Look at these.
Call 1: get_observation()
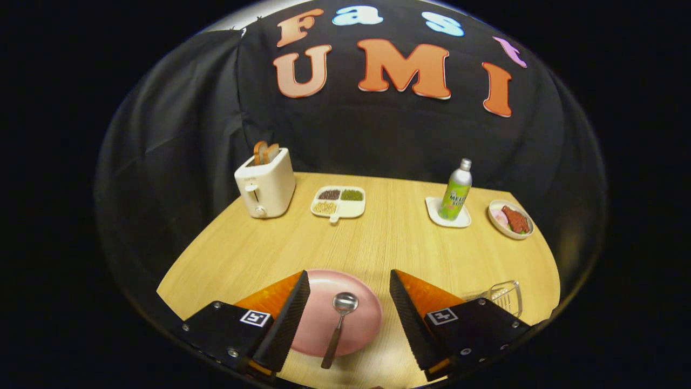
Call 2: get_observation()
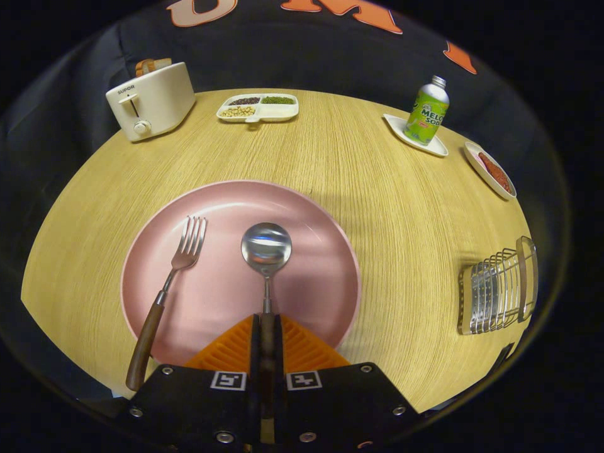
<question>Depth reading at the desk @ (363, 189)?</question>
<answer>0.253 meters</answer>
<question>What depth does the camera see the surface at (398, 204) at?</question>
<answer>0.245 meters</answer>
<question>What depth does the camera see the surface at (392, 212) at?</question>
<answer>0.236 meters</answer>
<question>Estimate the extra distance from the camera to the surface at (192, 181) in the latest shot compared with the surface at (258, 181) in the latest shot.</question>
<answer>0.036 meters</answer>
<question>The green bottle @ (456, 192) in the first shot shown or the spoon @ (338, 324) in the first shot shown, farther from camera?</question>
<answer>the green bottle</answer>
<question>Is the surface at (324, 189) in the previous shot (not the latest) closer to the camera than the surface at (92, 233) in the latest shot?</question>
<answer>no</answer>
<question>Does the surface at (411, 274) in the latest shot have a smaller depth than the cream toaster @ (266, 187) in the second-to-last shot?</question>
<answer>yes</answer>
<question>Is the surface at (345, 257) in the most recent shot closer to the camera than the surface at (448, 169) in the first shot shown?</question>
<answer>yes</answer>
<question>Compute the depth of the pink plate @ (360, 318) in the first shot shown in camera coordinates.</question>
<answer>0.232 meters</answer>
